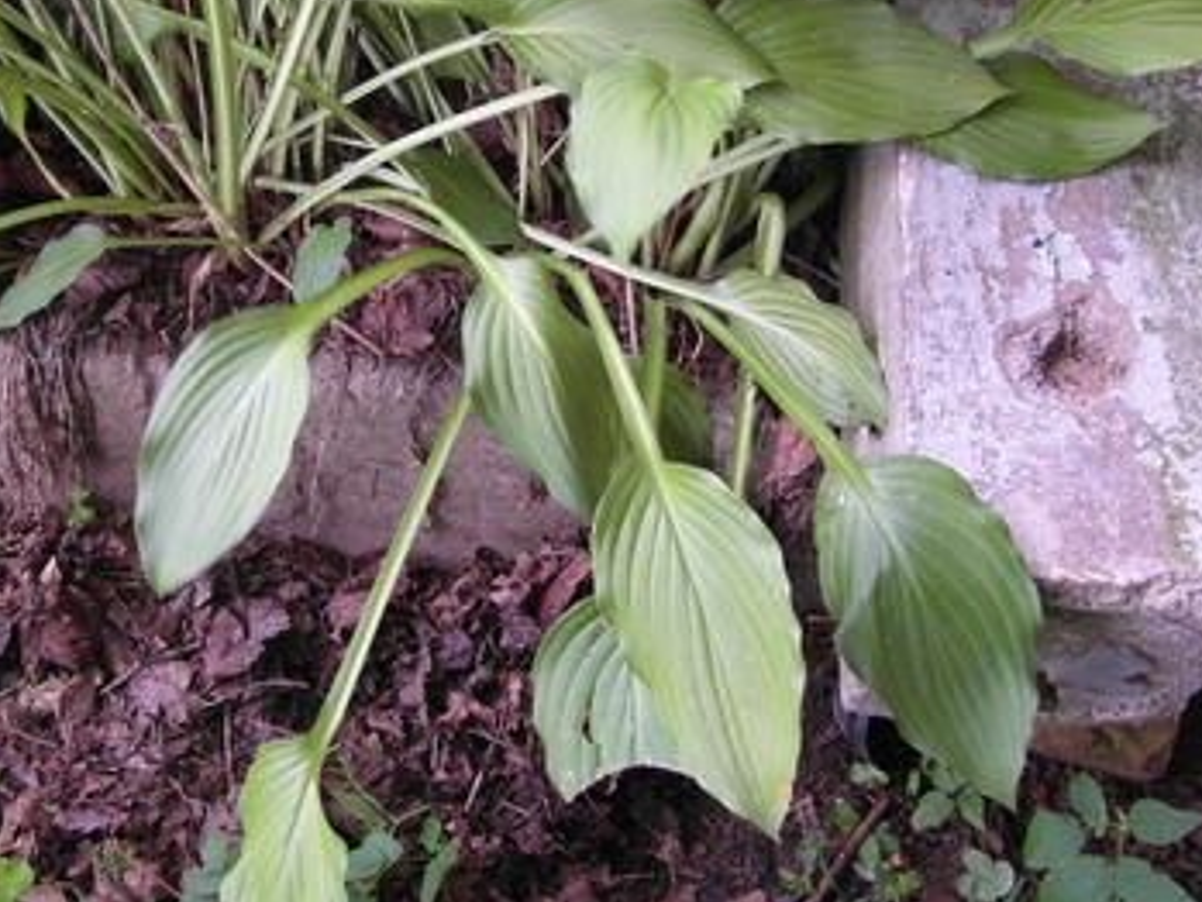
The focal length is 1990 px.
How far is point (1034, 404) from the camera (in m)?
0.836
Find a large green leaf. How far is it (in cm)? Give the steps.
Pixel: (707, 628)
Edge pixels: (638, 459), (776, 827)
Size in pixels = sqrt((776 - 638)**2 + (827 - 459)**2) = 393 px
Physical size ~ 15.1 cm
Distance from the camera = focal length * physical size / size in pixels = 1990 * 15.1 / 393 = 76.5 cm
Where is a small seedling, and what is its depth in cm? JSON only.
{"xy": [1114, 883], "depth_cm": 85.4}
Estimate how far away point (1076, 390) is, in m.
0.840
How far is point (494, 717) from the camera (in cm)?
95.5
